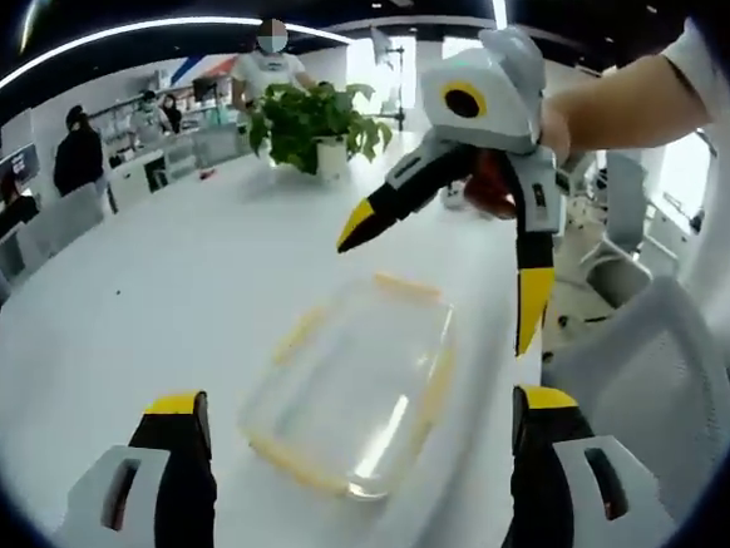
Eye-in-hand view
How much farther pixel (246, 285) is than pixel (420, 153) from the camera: 152 mm.
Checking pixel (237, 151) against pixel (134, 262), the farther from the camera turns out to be pixel (237, 151).
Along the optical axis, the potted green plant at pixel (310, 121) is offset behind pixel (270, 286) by 201 mm.
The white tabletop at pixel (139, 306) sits 290 mm from the camera.
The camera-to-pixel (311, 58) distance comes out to 4303 mm.
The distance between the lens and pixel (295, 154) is 628 mm.
